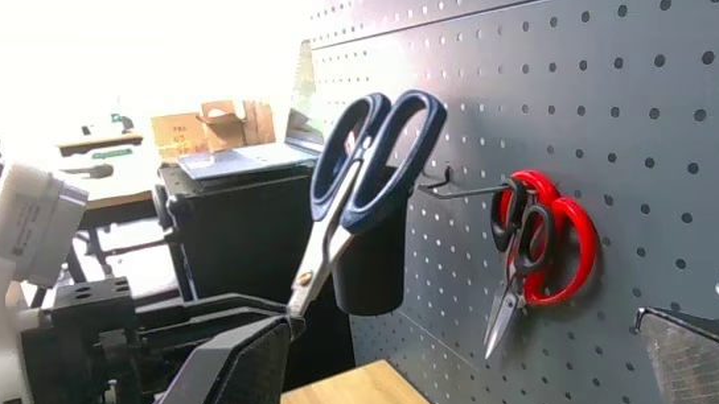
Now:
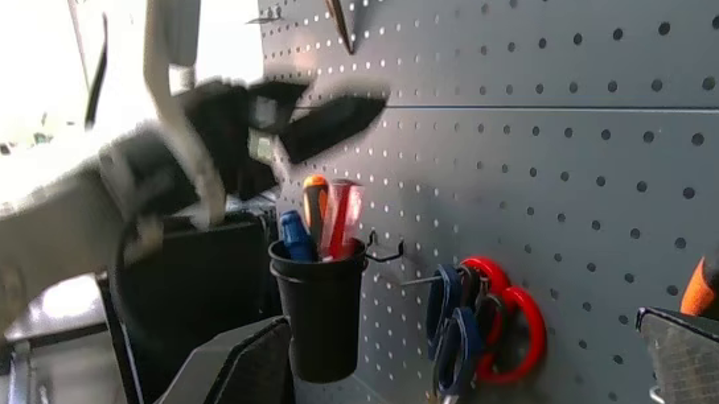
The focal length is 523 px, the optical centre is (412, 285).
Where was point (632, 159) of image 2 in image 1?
[696, 26]
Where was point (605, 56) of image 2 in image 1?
out of view
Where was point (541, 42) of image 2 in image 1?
out of view
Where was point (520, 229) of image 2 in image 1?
[570, 132]
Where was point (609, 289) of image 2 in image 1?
[670, 185]
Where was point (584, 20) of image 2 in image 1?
out of view
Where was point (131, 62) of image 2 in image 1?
out of view
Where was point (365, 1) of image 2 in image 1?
out of view
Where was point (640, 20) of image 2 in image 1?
out of view
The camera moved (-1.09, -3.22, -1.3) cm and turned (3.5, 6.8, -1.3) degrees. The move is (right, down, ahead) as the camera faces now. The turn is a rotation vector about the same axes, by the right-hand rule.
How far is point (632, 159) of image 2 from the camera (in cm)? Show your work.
Match in image 1: (696, 26)
Lens distortion: small
With the camera's turn undone = (696, 26) rotated by (-3.5, -6.8, 1.3) degrees = (619, 83)
Shift in y = 83 - 159 = -76 px
Pixels from centre = 83 - 285 = -202 px
Depth = (focal length × move down - pixels from centre × move ahead) / shift = (523 × (-3.22) - (-202) × (-1.3)) / (-76) = (-1684.06 - 262.6) / (-76) = -1946.66 / (-76) = 25.6 cm
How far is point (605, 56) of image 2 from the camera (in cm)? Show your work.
Match in image 1: out of view, so can't triangulate
Estimated depth ≈ 25.0 cm
